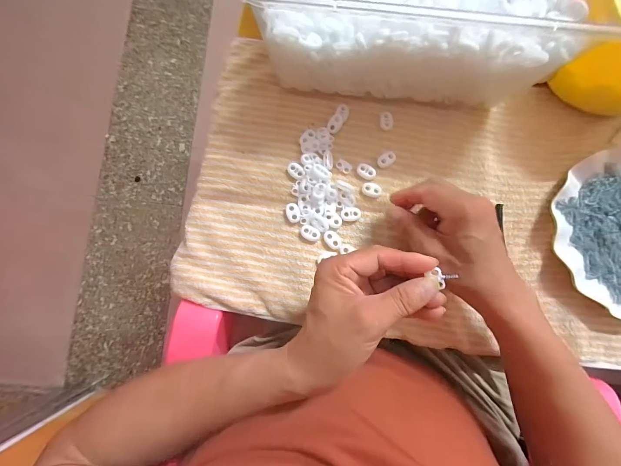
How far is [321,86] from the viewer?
314 mm

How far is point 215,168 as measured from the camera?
12.90 inches

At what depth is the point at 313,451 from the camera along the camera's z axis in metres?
0.218

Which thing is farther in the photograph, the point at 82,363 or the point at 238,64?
the point at 82,363

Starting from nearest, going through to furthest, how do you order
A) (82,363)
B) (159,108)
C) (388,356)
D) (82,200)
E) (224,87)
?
1. (388,356)
2. (224,87)
3. (82,363)
4. (159,108)
5. (82,200)

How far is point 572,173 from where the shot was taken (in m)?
0.319

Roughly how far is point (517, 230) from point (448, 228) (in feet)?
0.482

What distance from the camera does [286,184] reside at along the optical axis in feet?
1.077

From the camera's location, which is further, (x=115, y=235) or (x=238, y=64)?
(x=115, y=235)

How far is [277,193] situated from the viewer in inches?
12.84

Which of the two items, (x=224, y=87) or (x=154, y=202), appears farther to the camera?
(x=154, y=202)

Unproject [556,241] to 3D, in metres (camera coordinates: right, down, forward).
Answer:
(0.272, 0.010, 0.318)

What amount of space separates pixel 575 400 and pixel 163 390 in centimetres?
35.0

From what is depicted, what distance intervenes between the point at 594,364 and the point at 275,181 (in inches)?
16.17

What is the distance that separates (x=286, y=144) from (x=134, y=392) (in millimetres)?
283

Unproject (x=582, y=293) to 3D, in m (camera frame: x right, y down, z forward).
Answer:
(0.298, 0.066, 0.314)

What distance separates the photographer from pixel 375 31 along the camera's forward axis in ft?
0.822

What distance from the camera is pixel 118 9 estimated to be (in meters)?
1.157

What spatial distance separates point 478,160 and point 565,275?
6.19 inches

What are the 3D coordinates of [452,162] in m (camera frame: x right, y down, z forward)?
(0.166, -0.083, 0.338)

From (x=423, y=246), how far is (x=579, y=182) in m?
0.217

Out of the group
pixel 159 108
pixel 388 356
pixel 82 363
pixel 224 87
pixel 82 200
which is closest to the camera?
pixel 388 356

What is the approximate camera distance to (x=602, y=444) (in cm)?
23.3
